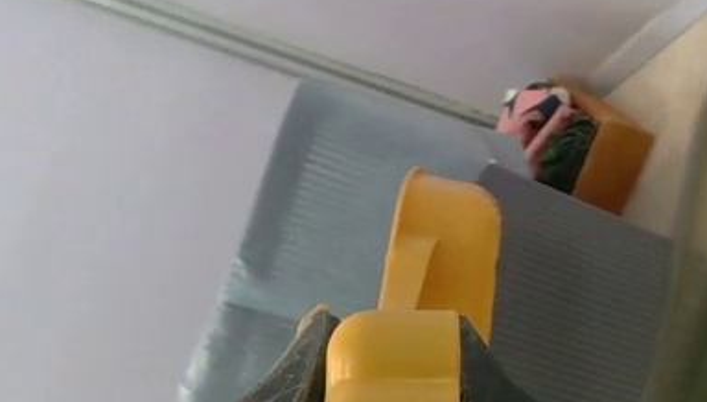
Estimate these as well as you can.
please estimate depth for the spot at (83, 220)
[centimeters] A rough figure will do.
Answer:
about 100 cm
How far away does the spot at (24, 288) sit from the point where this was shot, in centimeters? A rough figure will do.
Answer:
about 97 cm
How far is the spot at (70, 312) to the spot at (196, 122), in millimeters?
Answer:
about 278 mm
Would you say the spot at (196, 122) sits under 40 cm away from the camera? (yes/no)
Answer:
no
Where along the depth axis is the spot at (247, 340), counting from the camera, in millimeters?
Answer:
about 446 mm
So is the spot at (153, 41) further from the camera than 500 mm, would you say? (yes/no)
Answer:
yes
